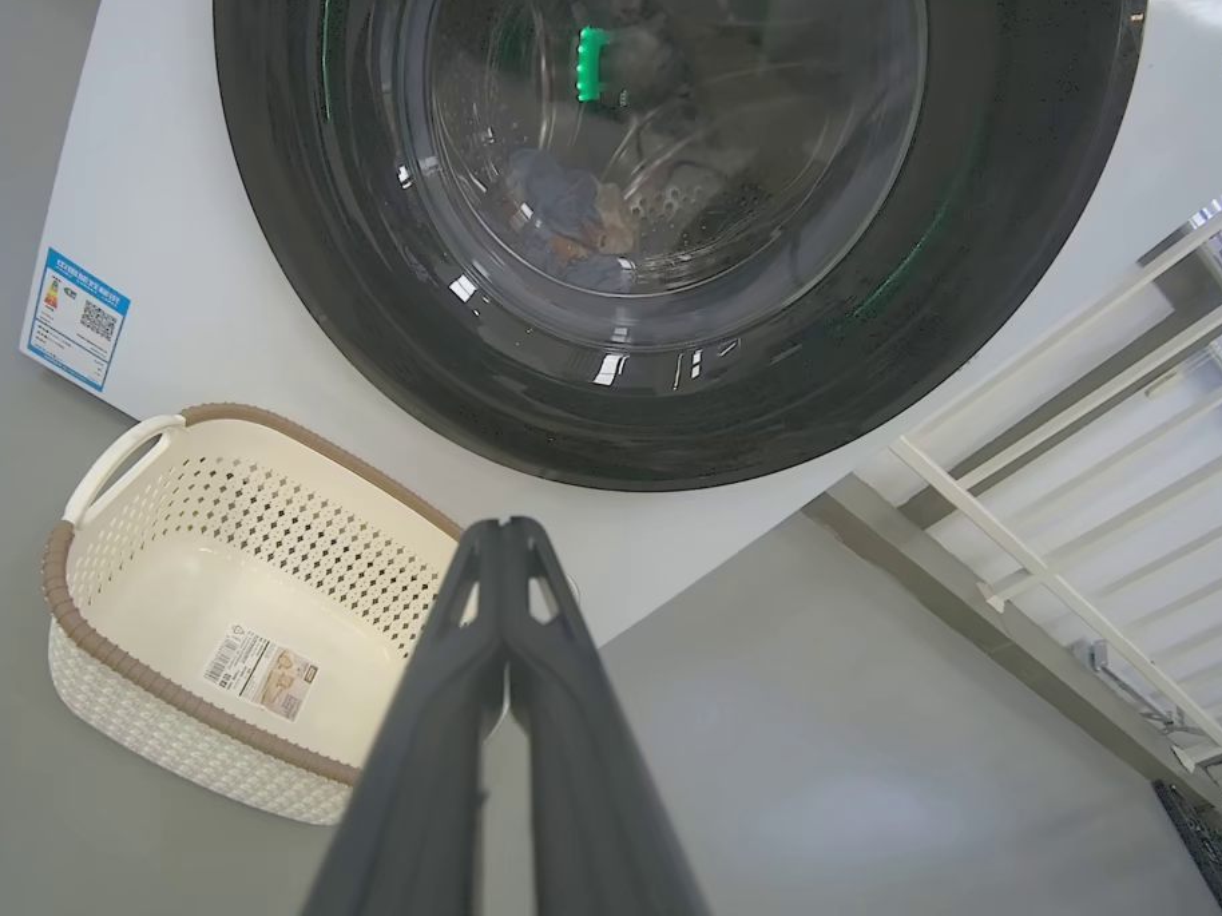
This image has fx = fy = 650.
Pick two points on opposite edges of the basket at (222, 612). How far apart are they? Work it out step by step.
Real span ≈ 23.3 cm
Opposite edges: (157, 763), (302, 430)
Span in the image = √((302 - 157)² + (763 - 430)²) = 363 px
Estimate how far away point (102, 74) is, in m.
0.386
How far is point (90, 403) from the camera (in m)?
0.557
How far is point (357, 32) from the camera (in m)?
0.351
